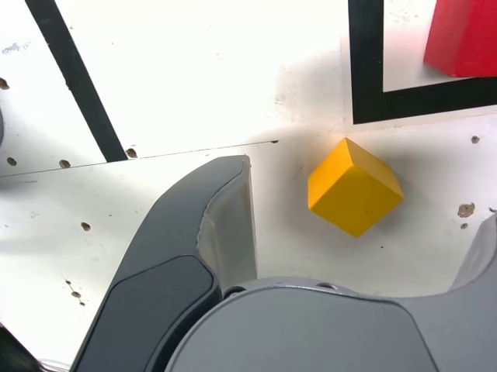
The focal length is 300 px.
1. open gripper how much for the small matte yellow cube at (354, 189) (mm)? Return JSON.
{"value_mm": 52}
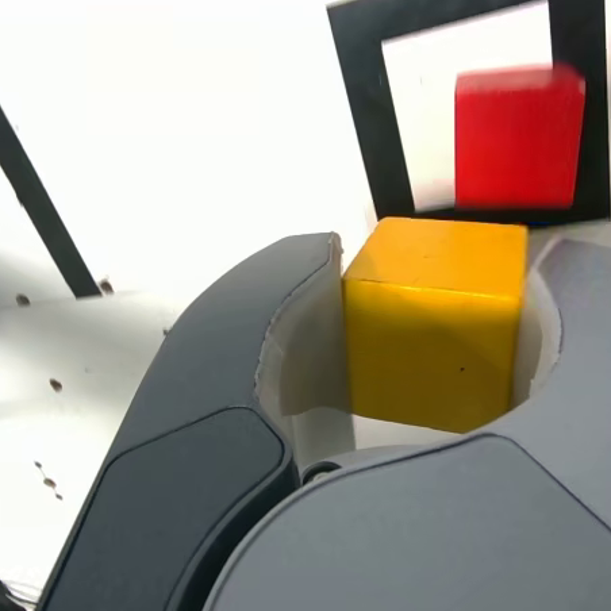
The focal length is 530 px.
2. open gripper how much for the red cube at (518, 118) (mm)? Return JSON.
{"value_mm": 39}
